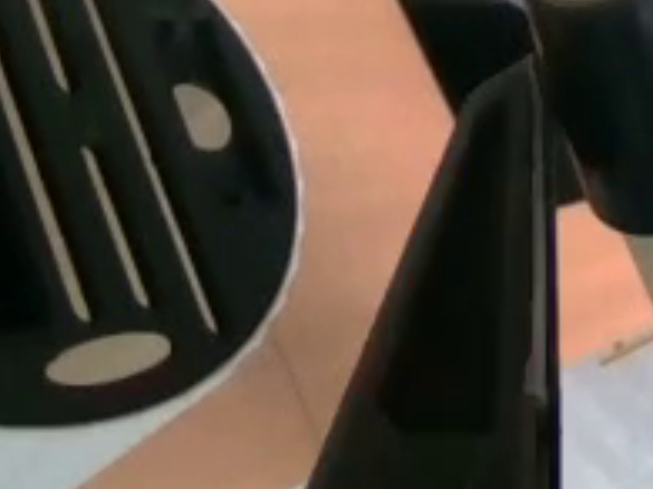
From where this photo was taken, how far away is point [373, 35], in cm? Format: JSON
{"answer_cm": 66.4}
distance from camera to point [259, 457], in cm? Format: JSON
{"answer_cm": 49.2}
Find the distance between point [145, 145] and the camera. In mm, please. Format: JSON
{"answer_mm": 255}
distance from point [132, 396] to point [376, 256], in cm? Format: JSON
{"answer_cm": 36.4}
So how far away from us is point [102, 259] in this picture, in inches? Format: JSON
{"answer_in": 9.3}
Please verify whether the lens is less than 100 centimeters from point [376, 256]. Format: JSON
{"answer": true}
